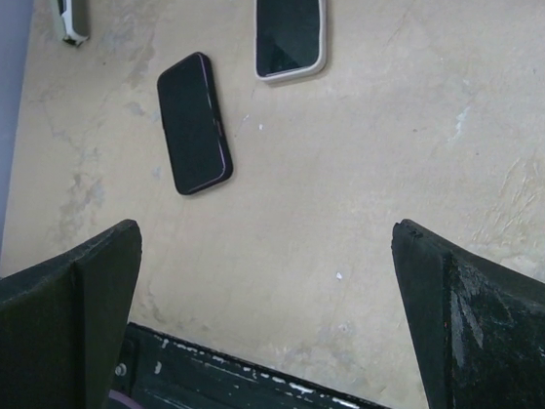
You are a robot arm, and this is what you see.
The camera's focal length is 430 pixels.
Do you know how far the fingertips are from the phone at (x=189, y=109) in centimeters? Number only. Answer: 34
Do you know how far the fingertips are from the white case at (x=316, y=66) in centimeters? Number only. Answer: 27
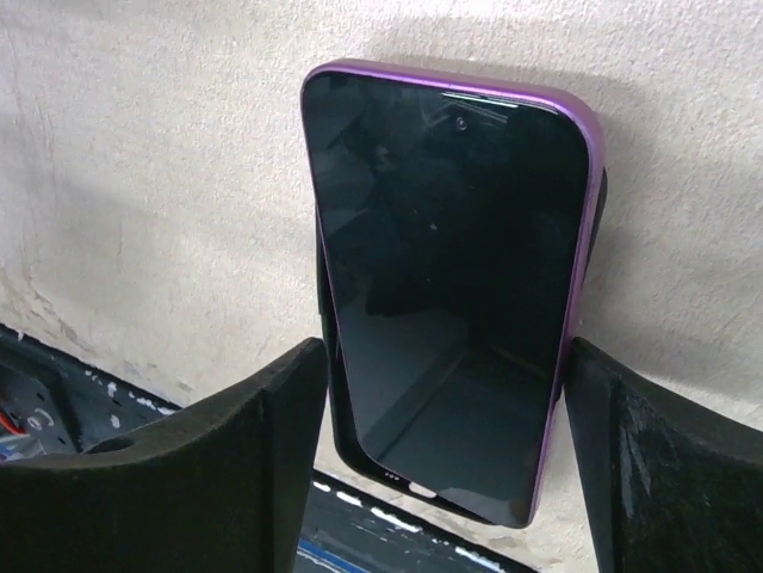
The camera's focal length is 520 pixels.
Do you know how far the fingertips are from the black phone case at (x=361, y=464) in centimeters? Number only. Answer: 9
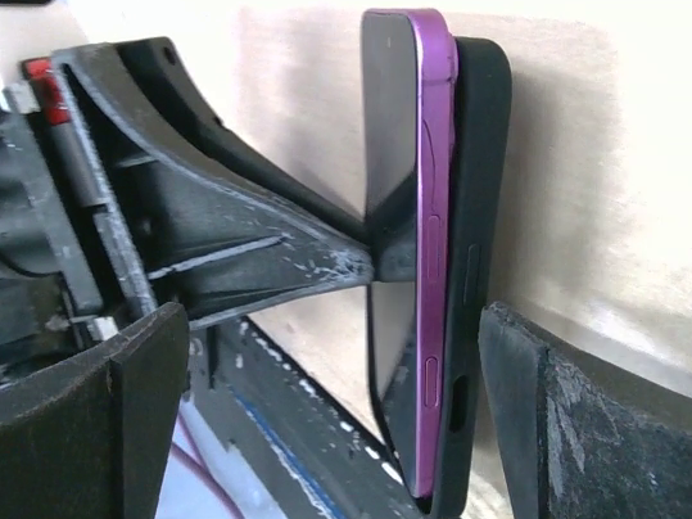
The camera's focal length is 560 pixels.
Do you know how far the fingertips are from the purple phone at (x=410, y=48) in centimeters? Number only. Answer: 7
